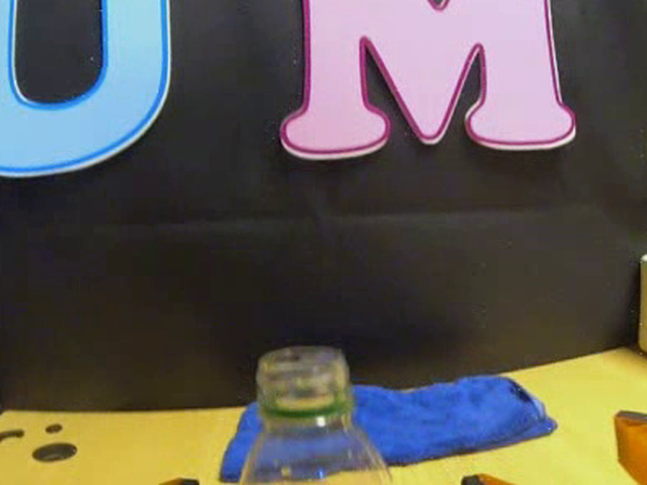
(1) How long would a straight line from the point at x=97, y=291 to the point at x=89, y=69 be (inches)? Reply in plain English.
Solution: Estimated: 10.6 inches.
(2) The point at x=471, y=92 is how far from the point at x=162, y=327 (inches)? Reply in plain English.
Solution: I get 17.9 inches.
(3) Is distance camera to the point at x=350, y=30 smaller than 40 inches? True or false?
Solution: True.
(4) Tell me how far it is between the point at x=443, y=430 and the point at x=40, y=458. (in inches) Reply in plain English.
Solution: ~17.1 inches
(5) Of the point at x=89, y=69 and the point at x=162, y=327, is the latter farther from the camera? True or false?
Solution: True.
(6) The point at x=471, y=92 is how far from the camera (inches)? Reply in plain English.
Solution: 21.8 inches or so.
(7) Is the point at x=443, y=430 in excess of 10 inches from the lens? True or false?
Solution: True.
